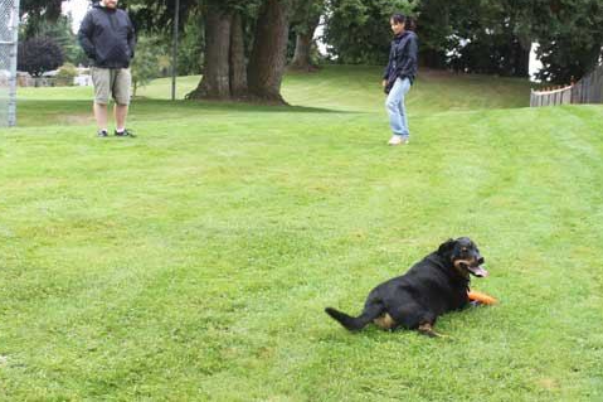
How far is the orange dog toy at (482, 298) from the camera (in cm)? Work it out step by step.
Edges: (467, 295), (496, 301)
Actual size ≈ 16.9 cm
Size in pixels = √((496 − 467)² + (301 − 295)²) = 30 px
Focal length ≈ 820 px
Depth = focal length × actual size ÷ size in pixels = 820 × 16.9 ÷ 30 = 461.9 cm
